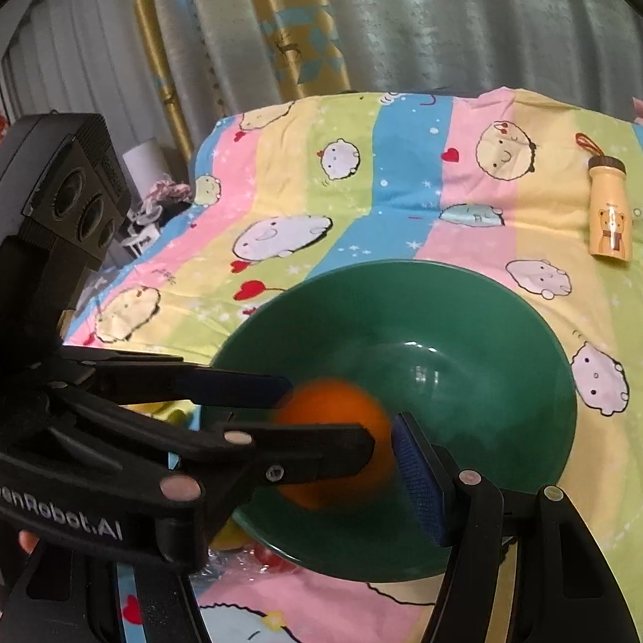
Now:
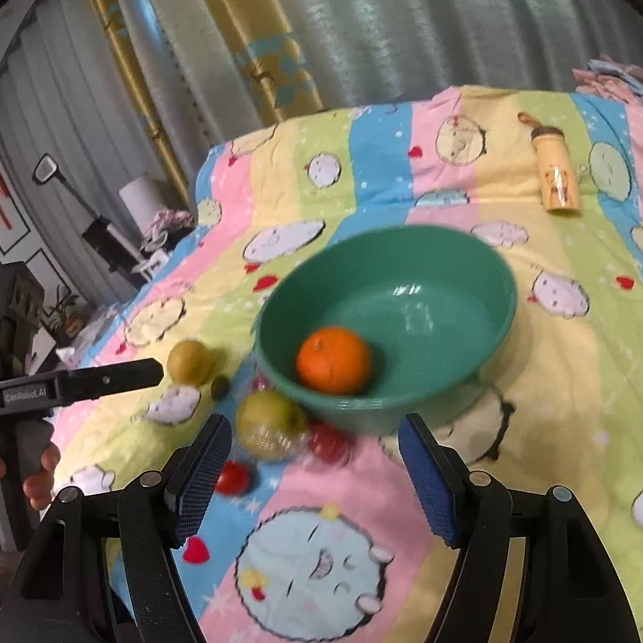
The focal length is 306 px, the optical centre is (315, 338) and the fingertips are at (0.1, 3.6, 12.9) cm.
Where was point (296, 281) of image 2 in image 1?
[288, 304]
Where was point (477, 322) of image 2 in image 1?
[502, 407]
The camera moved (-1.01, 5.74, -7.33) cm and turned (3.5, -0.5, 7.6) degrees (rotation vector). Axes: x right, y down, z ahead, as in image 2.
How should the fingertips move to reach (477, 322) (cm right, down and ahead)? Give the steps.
Same point in image 1: (502, 407)
Lens distortion: too large to triangulate
Depth by eye ≈ 25.0 cm
Right of the camera ≈ 14.7 cm
Down from the camera ≈ -1.4 cm
Offset = (right, down, depth) - fingertips = (14.7, -1.4, 25.0) - (0.1, 3.6, 12.9) = (14.6, -5.0, 12.1) cm
Between the fingers? no
